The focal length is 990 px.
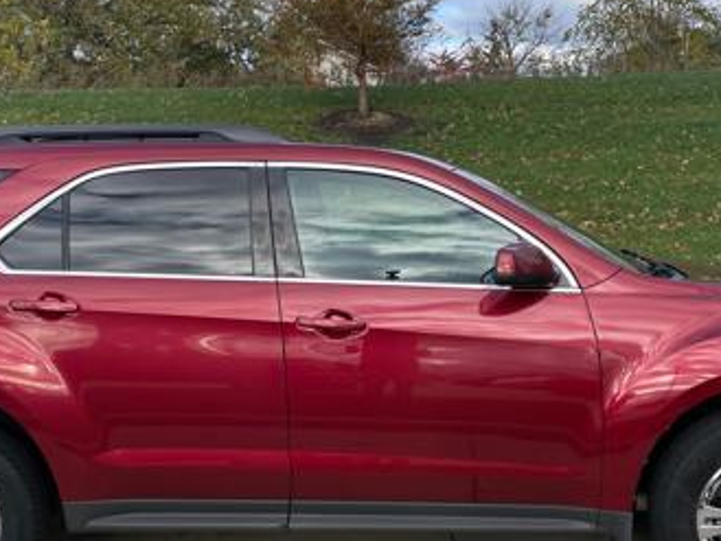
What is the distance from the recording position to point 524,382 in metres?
3.45

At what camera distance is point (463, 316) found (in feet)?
11.4

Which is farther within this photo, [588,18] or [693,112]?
[588,18]

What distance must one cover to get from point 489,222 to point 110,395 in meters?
1.50

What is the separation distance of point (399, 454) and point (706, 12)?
102 ft

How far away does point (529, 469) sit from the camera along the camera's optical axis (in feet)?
11.4

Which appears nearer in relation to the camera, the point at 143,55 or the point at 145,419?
the point at 145,419

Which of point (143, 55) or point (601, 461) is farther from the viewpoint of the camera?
point (143, 55)

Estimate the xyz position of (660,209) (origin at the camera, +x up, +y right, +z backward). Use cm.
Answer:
(75, 373, -1243)

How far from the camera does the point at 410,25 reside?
49.3 feet

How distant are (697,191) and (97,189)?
10729 millimetres

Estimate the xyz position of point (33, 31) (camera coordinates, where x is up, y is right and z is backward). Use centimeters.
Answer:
(545, -747, -2274)

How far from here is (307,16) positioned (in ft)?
48.5

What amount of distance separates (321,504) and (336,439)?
0.27 meters

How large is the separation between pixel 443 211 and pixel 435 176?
5.4 inches

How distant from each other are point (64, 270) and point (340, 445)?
1.18m

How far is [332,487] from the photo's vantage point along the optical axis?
3.52m

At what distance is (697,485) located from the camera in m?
3.47

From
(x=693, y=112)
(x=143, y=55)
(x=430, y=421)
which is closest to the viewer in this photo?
(x=430, y=421)

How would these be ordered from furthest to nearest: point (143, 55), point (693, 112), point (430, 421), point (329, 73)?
1. point (143, 55)
2. point (329, 73)
3. point (693, 112)
4. point (430, 421)

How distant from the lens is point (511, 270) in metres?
3.40

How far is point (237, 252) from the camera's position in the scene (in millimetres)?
3598

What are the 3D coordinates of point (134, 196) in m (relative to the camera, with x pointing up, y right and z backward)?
(0.27, -0.84, -3.66)
